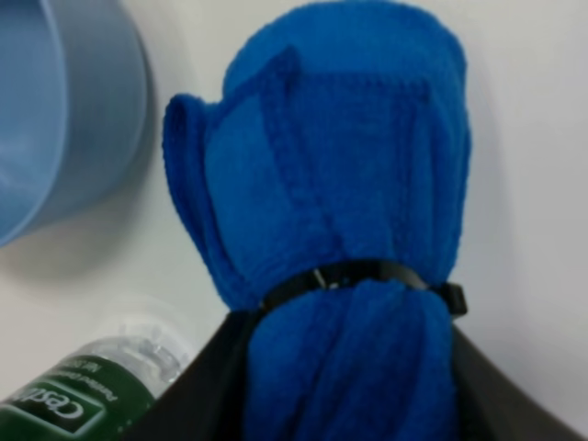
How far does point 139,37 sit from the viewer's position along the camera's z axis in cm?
19.8

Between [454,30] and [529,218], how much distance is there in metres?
0.062

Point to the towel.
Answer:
(341,211)

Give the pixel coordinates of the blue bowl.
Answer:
[56, 110]

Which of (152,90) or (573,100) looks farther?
(152,90)

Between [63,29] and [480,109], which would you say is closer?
[63,29]

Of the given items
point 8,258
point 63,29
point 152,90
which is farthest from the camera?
point 8,258

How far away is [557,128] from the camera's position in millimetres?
167

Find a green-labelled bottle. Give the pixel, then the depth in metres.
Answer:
(84, 395), 0.177 metres

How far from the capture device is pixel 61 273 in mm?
228

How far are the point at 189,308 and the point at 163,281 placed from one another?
0.015 m

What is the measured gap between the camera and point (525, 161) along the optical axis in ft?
0.561

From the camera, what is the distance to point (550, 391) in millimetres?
174

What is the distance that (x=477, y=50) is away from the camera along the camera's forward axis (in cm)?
16.9

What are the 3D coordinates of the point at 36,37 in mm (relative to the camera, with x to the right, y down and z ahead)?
(-98, -69, 209)

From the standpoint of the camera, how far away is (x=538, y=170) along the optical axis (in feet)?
0.558

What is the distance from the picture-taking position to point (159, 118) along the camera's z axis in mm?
201

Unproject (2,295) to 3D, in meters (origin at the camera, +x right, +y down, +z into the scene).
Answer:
(-0.127, 0.031, 0.241)

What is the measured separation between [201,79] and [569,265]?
0.134m

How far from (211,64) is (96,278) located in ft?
0.317
